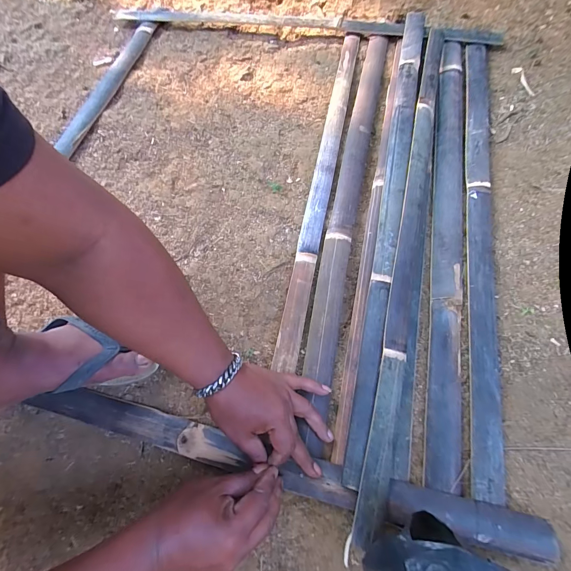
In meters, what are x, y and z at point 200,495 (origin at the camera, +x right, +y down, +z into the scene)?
(-0.085, 0.208, 0.312)

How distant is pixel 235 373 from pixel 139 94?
647 mm

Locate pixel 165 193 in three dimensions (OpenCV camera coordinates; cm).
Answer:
(-21.4, -16.4, 55.7)

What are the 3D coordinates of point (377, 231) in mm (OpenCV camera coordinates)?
(142, -83, 482)

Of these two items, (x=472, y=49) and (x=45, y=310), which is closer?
(x=45, y=310)

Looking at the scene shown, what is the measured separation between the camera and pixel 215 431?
39.9 centimetres

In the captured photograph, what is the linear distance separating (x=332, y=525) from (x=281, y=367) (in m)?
0.19

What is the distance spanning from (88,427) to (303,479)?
11.18 inches

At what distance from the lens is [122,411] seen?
16.07 inches

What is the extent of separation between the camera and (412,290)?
446 mm

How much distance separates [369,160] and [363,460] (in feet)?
1.59

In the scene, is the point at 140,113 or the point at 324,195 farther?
the point at 140,113

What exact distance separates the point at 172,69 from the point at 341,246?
1.912 feet

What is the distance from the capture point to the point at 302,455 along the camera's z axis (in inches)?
14.38

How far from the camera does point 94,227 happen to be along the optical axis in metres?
0.22

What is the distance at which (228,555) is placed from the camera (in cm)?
28.2

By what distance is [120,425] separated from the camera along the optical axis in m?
0.40

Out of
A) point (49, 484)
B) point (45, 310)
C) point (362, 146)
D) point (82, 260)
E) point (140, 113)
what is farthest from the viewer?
point (140, 113)

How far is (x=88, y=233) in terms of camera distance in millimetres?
215

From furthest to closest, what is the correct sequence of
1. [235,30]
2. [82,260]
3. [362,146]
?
[235,30] → [362,146] → [82,260]

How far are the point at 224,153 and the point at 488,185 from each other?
46.3 centimetres

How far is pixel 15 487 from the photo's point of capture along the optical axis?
1.276ft

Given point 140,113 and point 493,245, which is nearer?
point 493,245
